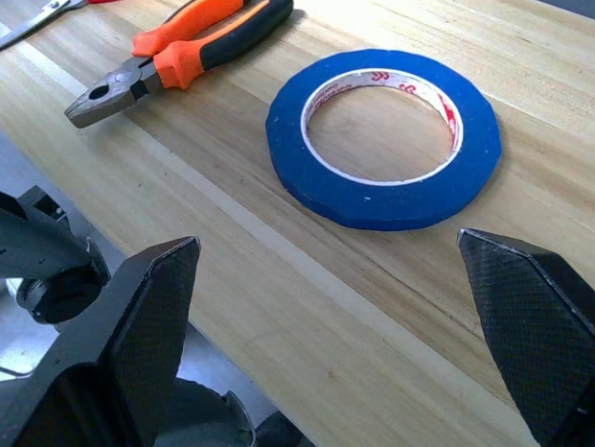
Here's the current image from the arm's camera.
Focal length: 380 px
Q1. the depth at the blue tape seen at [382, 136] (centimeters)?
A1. About 21.0 cm.

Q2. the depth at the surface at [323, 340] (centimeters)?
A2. About 15.6 cm.

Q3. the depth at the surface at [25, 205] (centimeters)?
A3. About 40.9 cm.

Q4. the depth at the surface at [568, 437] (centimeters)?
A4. About 6.5 cm.

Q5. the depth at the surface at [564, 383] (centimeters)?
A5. About 6.4 cm.

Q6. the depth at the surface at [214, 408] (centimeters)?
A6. About 32.3 cm.

